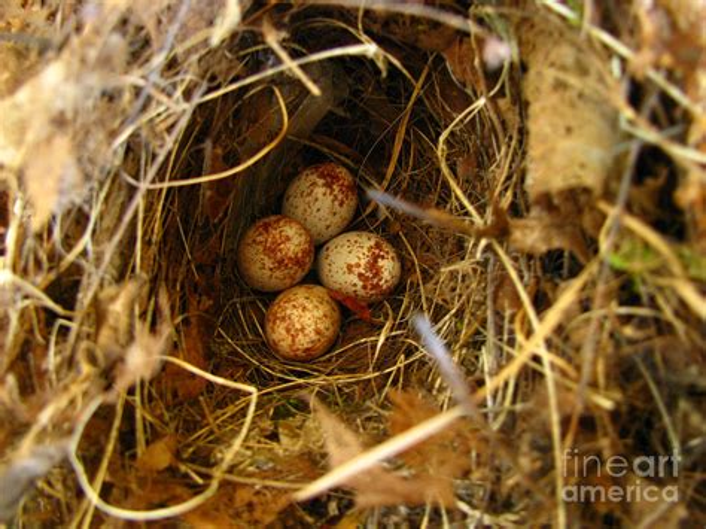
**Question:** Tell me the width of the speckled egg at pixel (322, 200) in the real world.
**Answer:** 0.017 meters

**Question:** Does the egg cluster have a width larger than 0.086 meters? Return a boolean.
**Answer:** false

